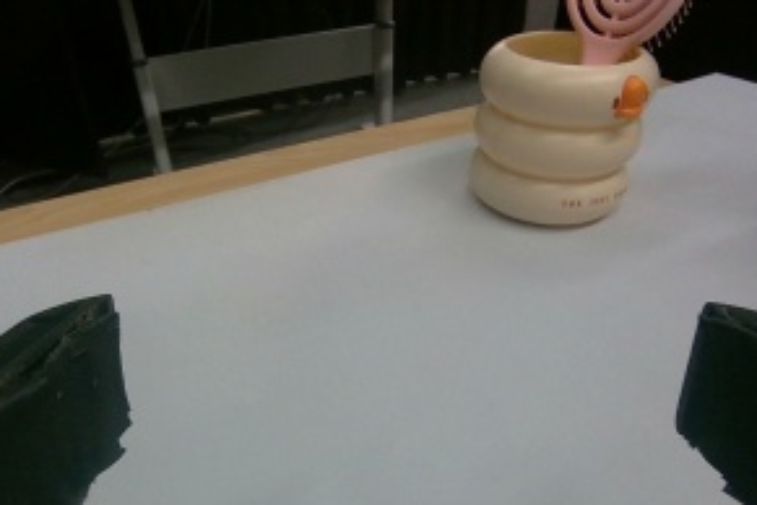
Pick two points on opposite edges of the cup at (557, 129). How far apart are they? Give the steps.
Real size ~ 9.7 cm
Edge pixels: (479, 111), (639, 148)
Size in the image = sqrt((639 - 479)**2 + (148 - 111)**2) = 164 px
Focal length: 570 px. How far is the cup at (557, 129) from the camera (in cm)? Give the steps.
Depth = focal length * real size / size in the image = 570 * 9.7 / 164 = 33.7 cm
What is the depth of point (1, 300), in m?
0.315
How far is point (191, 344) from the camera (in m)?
0.283
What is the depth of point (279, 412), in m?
0.248
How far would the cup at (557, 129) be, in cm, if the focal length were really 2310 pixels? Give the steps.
Depth = focal length * real size / size in the image = 2310 * 9.7 / 164 = 136.6 cm
